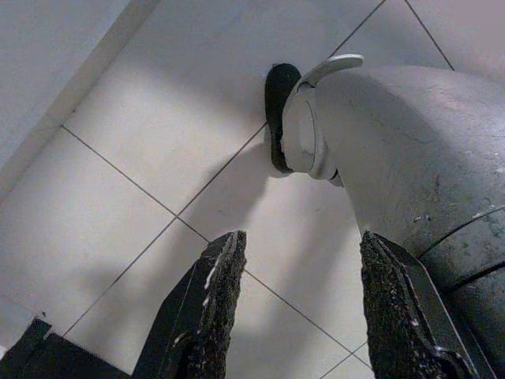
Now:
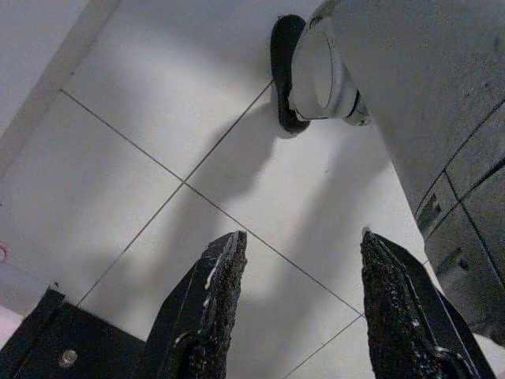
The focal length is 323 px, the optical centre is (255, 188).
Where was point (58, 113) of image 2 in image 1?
[58, 146]
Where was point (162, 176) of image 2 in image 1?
[155, 210]
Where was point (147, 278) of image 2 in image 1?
[136, 310]
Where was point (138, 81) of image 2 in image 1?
[136, 119]
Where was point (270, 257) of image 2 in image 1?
[262, 293]
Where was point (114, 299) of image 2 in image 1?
[102, 331]
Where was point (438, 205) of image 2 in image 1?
moved
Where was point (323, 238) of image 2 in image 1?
[313, 275]
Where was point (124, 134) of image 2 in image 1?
[120, 169]
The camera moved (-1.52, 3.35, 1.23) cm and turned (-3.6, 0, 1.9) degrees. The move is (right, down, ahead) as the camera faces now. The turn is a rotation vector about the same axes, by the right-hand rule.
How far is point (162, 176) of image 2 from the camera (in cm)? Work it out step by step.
Same point in image 1: (155, 210)
Lens distortion: small
Without the rotation = (155, 210) rotated by (3.6, 0, -1.9) degrees = (156, 193)
Parallax in y = 193 − 176 = 17 px
Pixels from centre = 193 − 188 = 5 px
Depth = (focal length × move down − pixels from centre × move ahead) / parallax = (323 × 3.35 − 5 × 1.23) / 17 = (1082.05 − 6.15) / 17 = 1075.9 / 17 = 63.3 cm
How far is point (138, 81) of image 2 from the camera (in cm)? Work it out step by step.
Same point in image 1: (136, 119)
Lens distortion: small
Without the rotation = (136, 119) rotated by (3.6, 0, -1.9) degrees = (132, 102)
Parallax in y = 102 − 81 = 21 px
Pixels from centre = 102 − 188 = -86 px
Depth = (focal length × move down − pixels from centre × move ahead) / parallax = (323 × 3.35 − (-86) × 1.23) / 21 = (1082.05 − (-105.78)) / 21 = 1187.83 / 21 = 56.6 cm
